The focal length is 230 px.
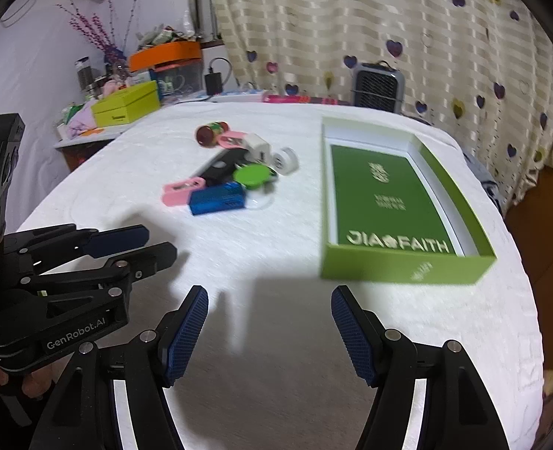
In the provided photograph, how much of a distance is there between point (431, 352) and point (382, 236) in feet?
0.41

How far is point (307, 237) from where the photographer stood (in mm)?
182

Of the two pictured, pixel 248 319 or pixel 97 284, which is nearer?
pixel 97 284

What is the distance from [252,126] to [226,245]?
0.26 meters

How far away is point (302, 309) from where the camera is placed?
0.453 ft

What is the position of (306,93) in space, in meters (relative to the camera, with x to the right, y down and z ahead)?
(0.105, -0.447, 0.680)

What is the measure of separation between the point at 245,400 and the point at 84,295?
0.10 m

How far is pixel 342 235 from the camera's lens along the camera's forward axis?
0.18 meters

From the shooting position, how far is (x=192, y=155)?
0.969 feet

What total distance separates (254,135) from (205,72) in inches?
31.69

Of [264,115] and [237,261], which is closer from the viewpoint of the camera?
[237,261]

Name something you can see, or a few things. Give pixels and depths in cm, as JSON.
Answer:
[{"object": "green box", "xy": [399, 270], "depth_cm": 13.5}, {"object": "green card", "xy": [383, 201], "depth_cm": 21.1}]

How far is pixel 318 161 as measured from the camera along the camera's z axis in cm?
26.8

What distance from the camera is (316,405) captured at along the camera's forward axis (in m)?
0.09

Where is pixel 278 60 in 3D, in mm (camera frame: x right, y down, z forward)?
(14, -551, 618)

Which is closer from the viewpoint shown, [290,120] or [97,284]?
[97,284]

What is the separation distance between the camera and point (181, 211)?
0.689 ft

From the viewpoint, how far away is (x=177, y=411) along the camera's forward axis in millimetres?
88
